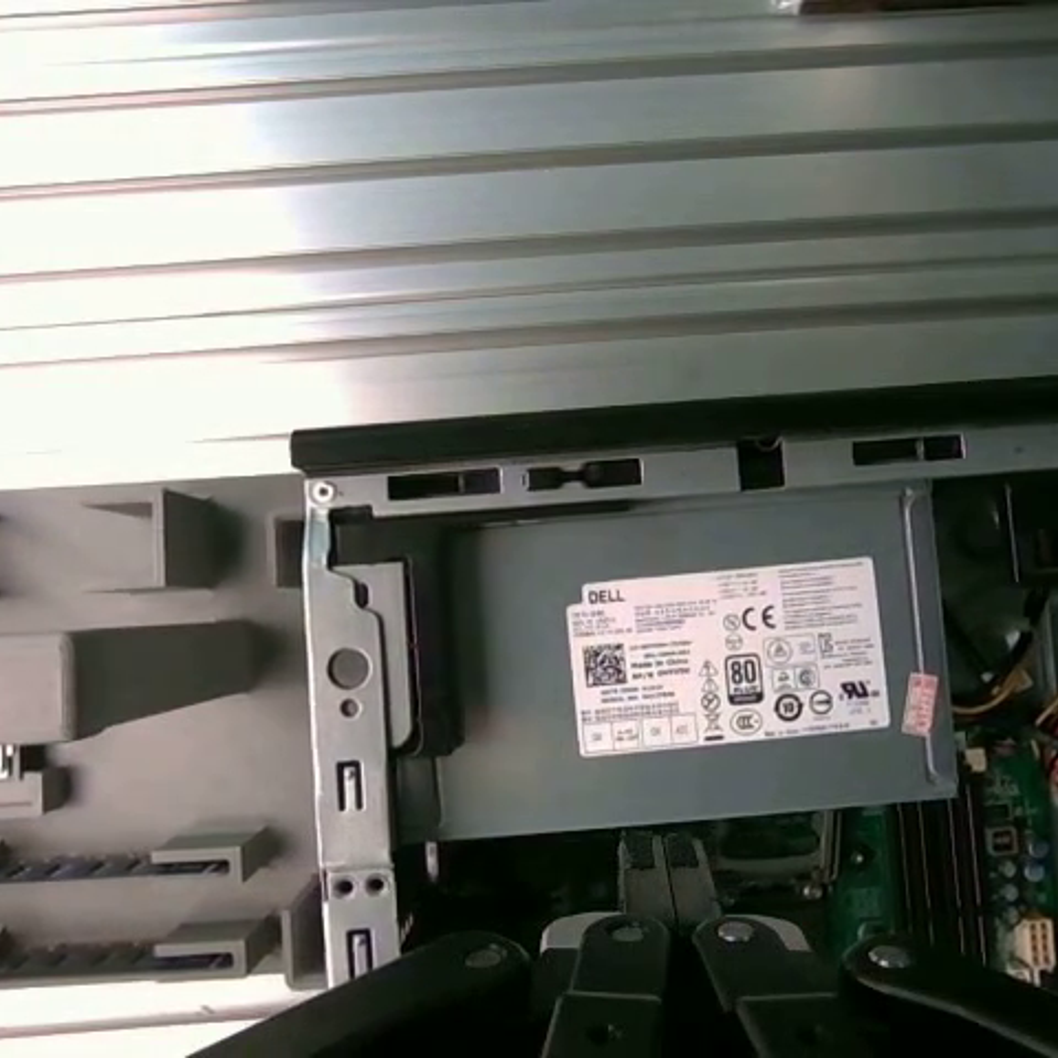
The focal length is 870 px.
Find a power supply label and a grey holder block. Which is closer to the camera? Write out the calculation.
Power supply label: at (724, 655), depth ≈ 21.6 cm
Grey holder block: at (184, 519), depth ≈ 34.5 cm
Comparison: 21.6 < 34.5
Closer: power supply label
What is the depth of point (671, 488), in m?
0.209
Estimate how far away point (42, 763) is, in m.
0.361
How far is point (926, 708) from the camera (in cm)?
21.6
